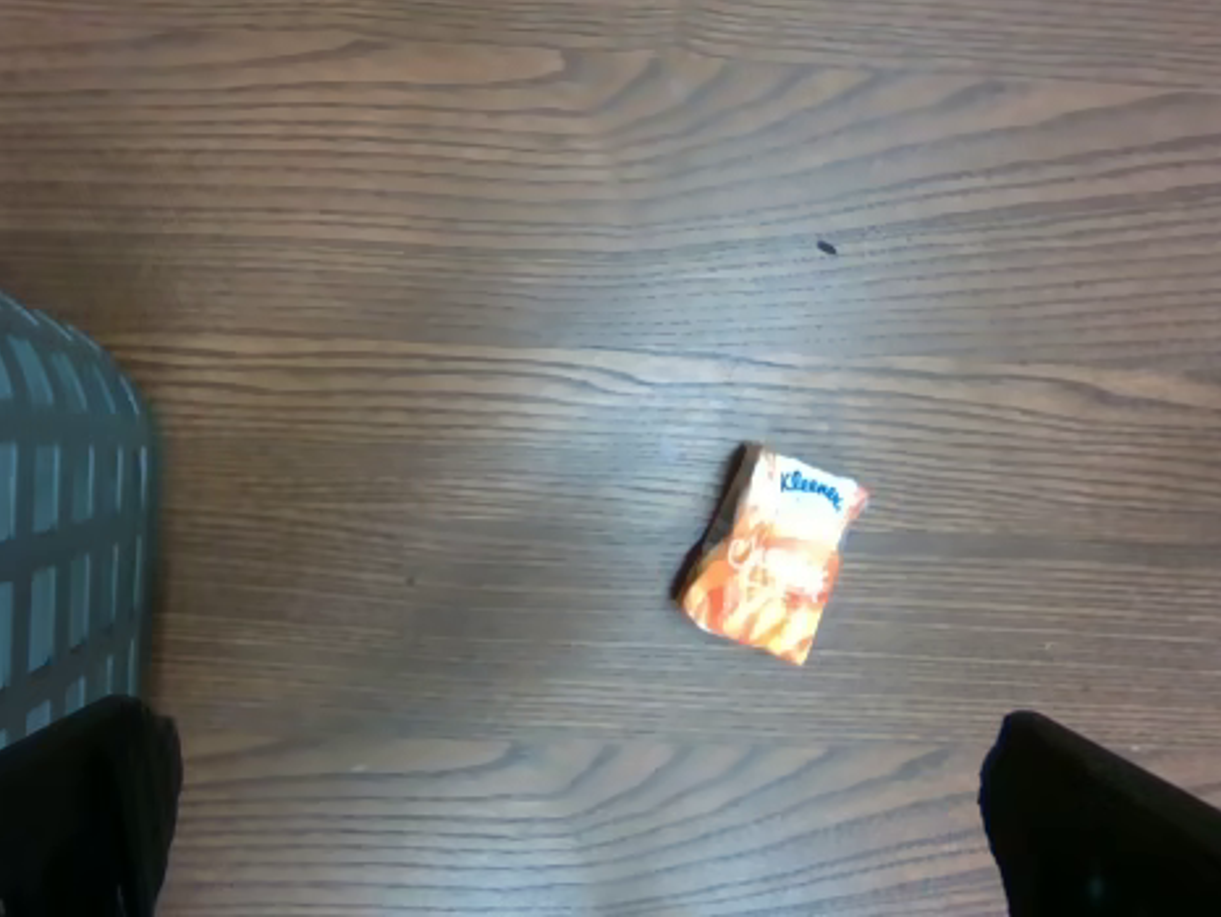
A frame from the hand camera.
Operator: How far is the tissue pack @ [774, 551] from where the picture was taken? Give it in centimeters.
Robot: I'd estimate 32.3 cm.
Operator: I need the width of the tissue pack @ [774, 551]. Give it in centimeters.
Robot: Maybe 5.2 cm.
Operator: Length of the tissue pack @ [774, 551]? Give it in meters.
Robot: around 0.074 m
